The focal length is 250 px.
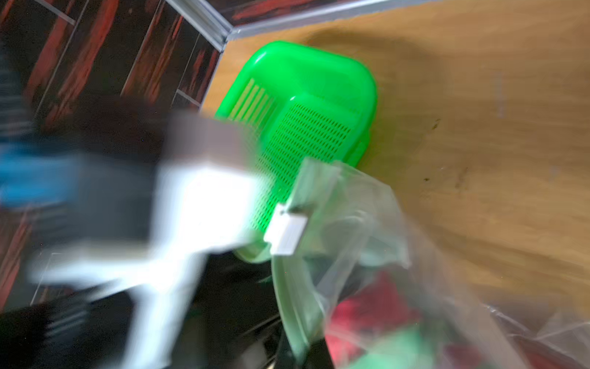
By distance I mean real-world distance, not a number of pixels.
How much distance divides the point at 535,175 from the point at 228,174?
0.319 m

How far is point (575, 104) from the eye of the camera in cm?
24.7

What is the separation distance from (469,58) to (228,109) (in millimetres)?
357

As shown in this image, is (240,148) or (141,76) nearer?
(240,148)

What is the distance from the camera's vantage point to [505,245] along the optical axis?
24.7 cm

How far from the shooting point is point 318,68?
35.1 centimetres

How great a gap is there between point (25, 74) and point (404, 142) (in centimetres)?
69.6

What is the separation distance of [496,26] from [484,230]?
0.792 feet

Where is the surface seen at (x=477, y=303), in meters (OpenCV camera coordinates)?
(0.181, 0.110, 0.245)

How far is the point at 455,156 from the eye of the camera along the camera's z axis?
0.294 m

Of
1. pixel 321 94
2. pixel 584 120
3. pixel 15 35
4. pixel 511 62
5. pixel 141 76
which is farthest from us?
pixel 141 76

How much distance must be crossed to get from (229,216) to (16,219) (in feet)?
2.329

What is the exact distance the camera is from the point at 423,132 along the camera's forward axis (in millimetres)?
322

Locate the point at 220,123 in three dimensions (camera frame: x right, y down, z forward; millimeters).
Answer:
(-24, -18, 80)

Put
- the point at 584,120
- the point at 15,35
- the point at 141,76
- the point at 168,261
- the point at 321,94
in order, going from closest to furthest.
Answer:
the point at 168,261
the point at 584,120
the point at 321,94
the point at 15,35
the point at 141,76

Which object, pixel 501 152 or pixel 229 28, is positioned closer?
pixel 501 152

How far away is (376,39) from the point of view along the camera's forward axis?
0.406m

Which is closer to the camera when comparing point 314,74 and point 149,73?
point 314,74

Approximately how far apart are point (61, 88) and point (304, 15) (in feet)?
1.749

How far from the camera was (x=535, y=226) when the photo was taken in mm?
239

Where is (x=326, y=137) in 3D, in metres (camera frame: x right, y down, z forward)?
(0.051, -0.071, 0.401)

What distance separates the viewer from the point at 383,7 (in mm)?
417

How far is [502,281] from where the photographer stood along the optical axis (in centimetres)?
24.2
